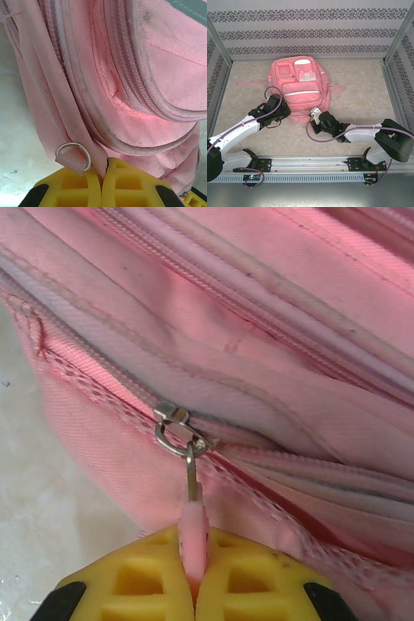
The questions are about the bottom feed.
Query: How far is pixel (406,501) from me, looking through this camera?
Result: 9.8 centimetres
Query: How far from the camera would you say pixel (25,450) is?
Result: 16.8 centimetres
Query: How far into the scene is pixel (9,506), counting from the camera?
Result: 15.4 centimetres
